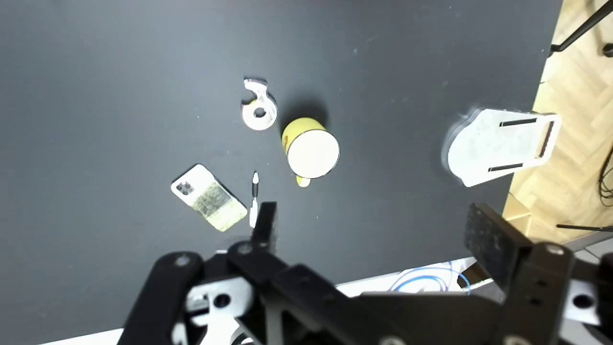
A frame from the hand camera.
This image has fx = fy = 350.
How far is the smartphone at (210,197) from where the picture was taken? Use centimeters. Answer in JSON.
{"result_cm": 69}
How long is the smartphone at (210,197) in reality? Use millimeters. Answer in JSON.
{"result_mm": 149}
